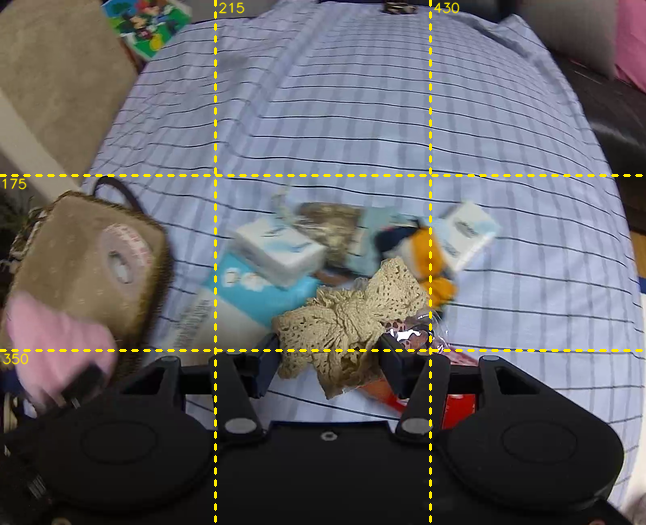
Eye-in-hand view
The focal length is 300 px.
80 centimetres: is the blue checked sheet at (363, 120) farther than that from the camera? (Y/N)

N

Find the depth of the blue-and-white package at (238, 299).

Roughly 26.3 centimetres from the viewpoint.

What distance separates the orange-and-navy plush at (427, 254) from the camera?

Somewhere near 24.2 centimetres.

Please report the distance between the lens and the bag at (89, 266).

30.6 centimetres, roughly.

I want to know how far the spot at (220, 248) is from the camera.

The depth is 34.2 centimetres.

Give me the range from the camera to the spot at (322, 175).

That's 34.9 centimetres.

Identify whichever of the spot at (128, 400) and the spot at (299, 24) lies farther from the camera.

It's the spot at (299, 24).

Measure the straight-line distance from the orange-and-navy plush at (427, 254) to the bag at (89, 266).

Estimated: 40.5 centimetres.

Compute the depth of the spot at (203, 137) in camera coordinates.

It's roughly 36.3 centimetres from the lens.

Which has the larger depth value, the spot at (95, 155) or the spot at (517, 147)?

The spot at (95, 155) is deeper.

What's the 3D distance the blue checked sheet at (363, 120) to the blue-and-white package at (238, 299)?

~28.1 centimetres

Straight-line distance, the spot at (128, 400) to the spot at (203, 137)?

Roughly 39.0 centimetres in a straight line.

